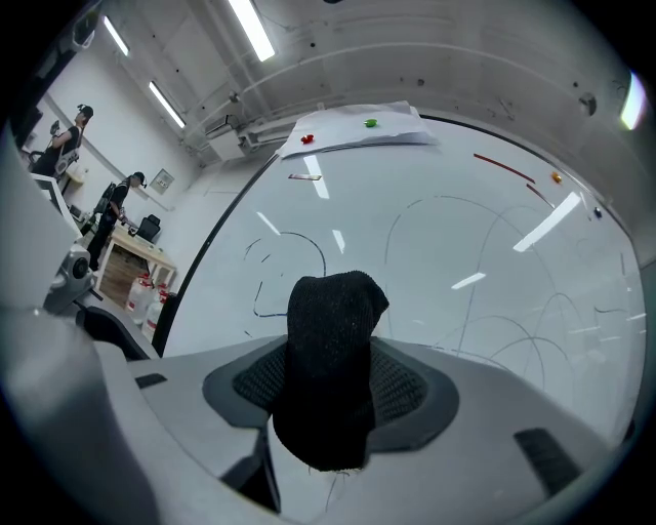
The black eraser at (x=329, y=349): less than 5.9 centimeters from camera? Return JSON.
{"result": false}
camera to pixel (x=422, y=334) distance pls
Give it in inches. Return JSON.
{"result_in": 4.3}
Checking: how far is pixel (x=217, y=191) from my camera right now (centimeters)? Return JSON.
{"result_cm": 222.9}
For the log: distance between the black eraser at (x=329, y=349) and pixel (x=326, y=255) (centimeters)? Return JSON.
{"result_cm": 9.9}
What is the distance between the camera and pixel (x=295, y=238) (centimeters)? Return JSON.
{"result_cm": 18.3}
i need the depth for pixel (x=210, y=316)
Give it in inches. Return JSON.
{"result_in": 6.7}
